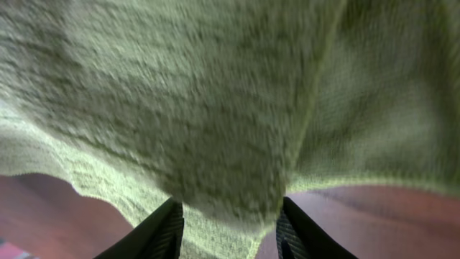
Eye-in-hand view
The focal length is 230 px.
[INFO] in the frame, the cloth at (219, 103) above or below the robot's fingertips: above
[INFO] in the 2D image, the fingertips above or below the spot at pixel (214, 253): above
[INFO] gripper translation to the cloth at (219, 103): 3 millimetres left, 41 millimetres up and 17 millimetres forward
